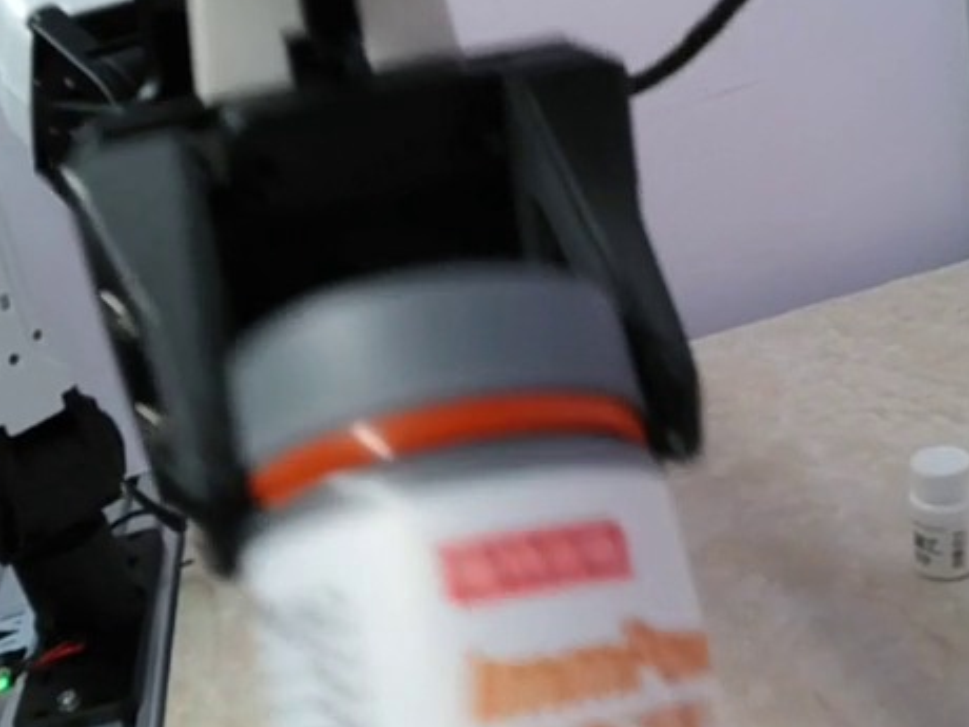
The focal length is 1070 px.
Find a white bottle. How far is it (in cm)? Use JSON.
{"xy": [940, 468], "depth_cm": 48.3}
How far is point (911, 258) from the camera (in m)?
0.93
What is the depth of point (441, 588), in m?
0.10
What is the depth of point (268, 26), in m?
0.19
